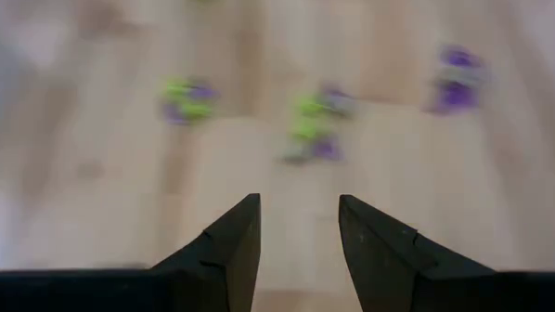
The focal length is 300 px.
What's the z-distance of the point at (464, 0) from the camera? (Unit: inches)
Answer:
11.6
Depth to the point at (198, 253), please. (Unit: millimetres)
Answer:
63
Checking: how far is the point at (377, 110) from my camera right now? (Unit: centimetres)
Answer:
24.5
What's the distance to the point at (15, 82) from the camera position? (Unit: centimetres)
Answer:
25.7
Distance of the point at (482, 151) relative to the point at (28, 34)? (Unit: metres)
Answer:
0.425
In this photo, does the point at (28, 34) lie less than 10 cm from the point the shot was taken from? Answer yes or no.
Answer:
no
